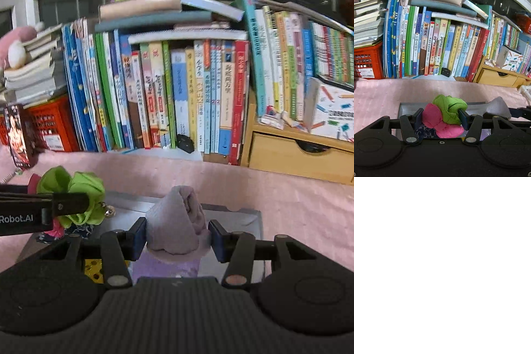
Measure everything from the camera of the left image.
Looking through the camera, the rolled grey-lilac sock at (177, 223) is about 12.2 centimetres away.
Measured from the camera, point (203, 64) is 30.4 centimetres away.
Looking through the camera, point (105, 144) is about 42.8 centimetres away.
